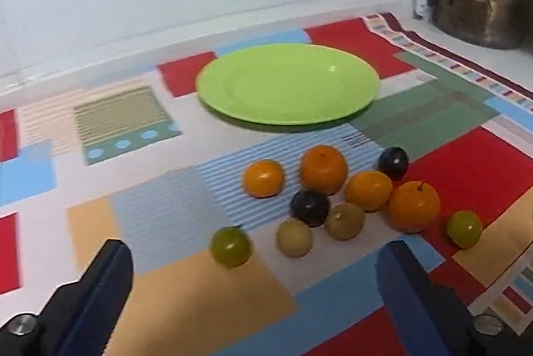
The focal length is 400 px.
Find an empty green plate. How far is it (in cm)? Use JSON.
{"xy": [287, 84], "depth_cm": 49.6}
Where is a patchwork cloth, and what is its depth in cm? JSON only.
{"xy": [195, 323], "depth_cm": 23.4}
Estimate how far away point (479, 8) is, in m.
0.585
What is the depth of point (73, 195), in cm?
34.2
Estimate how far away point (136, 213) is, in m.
0.322
